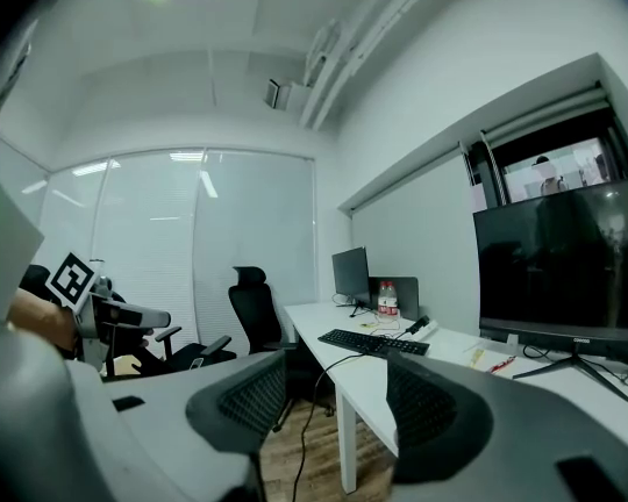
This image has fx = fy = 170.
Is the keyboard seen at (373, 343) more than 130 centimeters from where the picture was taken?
no

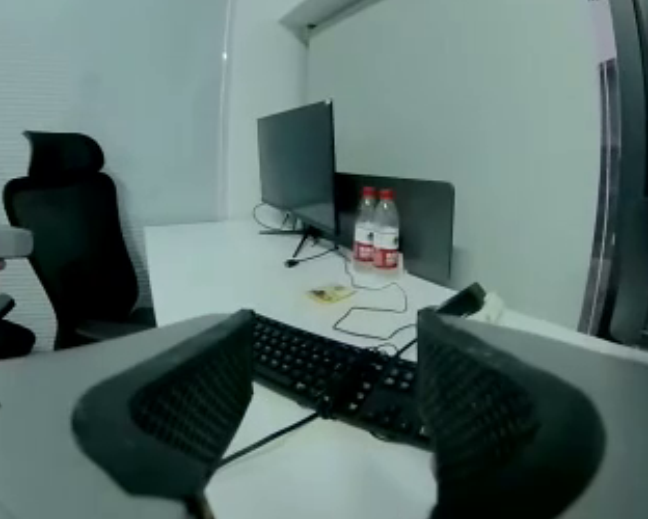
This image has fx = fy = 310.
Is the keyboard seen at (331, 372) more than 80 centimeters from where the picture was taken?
no

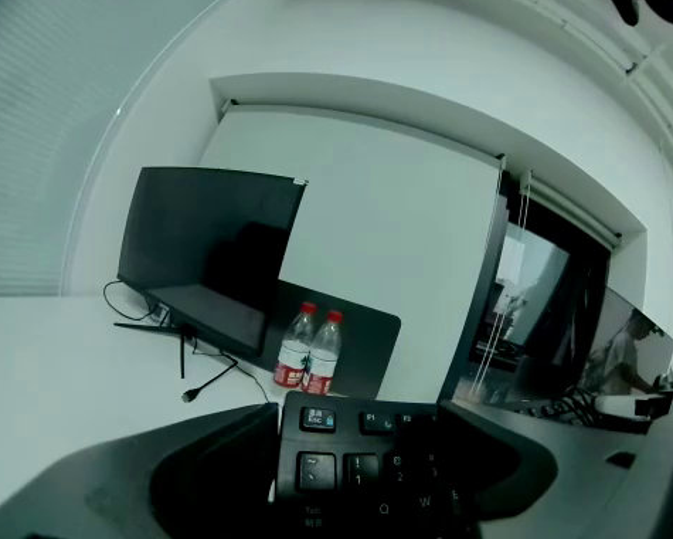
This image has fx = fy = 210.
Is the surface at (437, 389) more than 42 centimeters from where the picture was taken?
yes

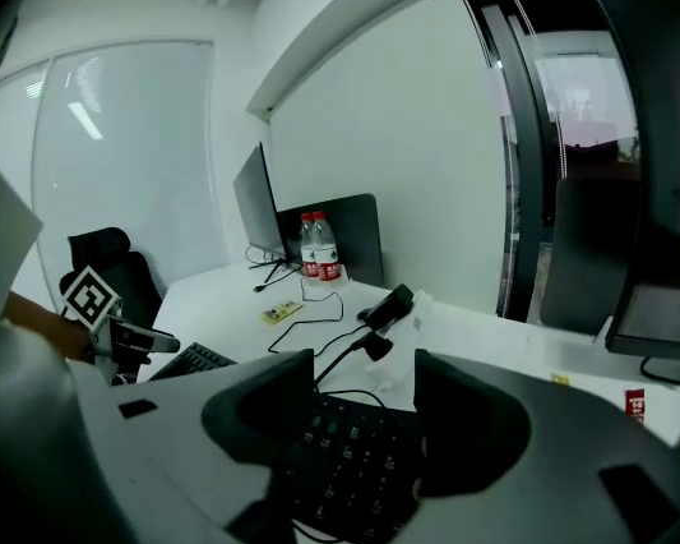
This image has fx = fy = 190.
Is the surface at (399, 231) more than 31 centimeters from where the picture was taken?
yes

